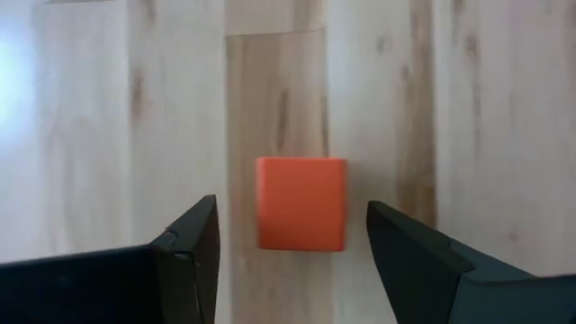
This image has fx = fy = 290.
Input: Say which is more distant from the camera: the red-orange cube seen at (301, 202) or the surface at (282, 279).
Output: surface at (282, 279)
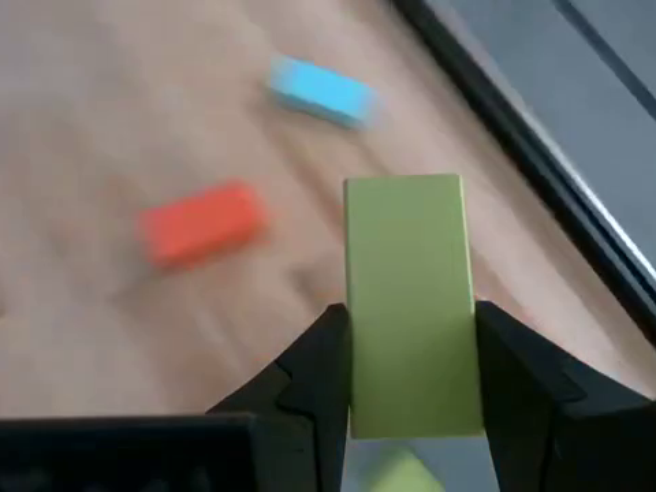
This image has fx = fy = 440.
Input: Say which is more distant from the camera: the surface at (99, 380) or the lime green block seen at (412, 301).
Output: surface at (99, 380)
